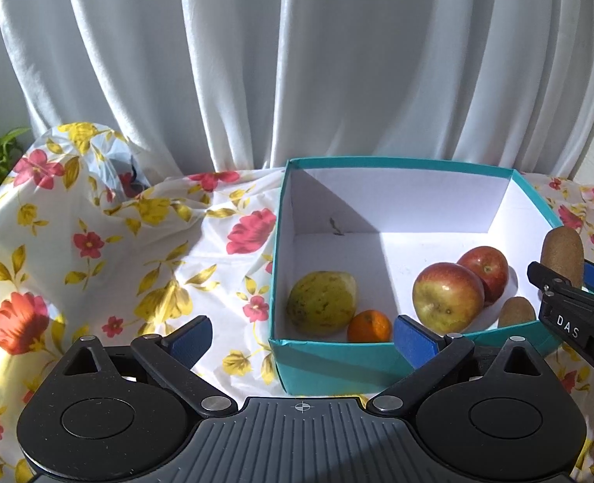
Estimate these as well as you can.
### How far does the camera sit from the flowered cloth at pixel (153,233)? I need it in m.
Roughly 0.367 metres from the viewpoint.

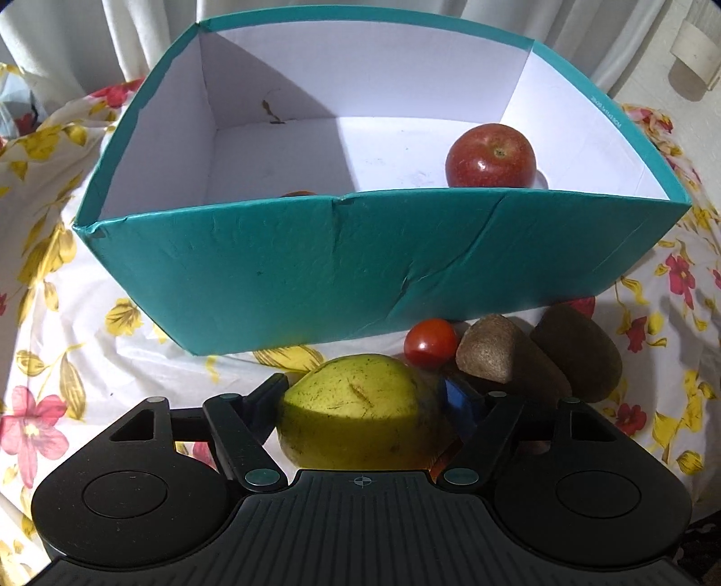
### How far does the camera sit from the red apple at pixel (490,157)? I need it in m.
Roughly 0.196 metres from the viewpoint.

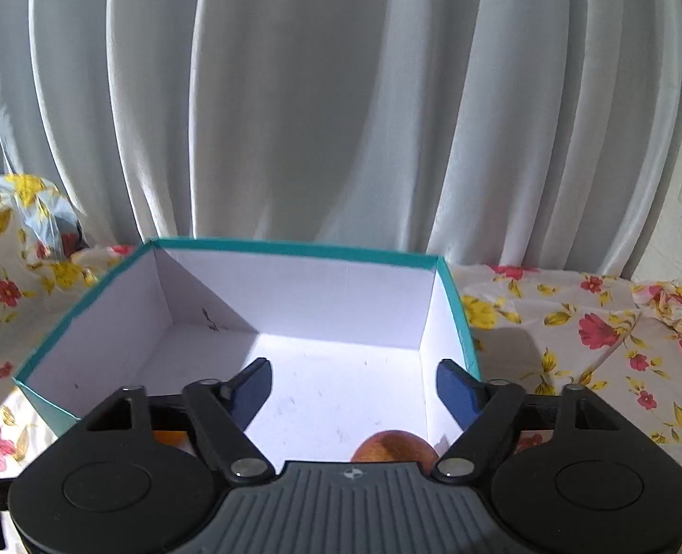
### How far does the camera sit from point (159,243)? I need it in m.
Roughly 0.320 metres from the viewpoint.

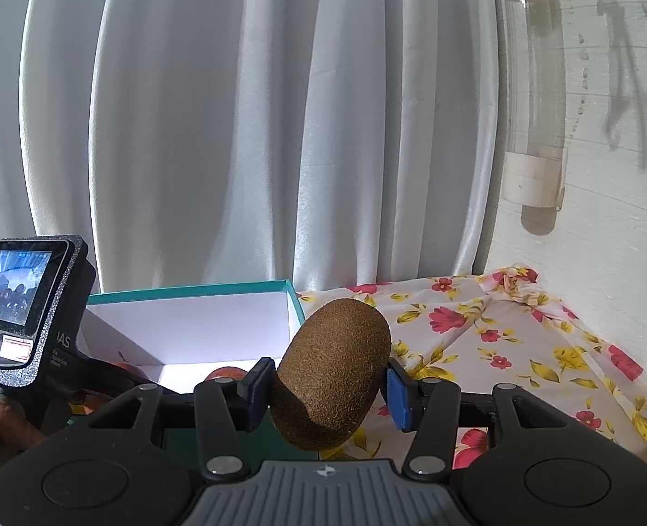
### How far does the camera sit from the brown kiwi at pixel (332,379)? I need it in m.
Roughly 0.111 metres from the viewpoint.

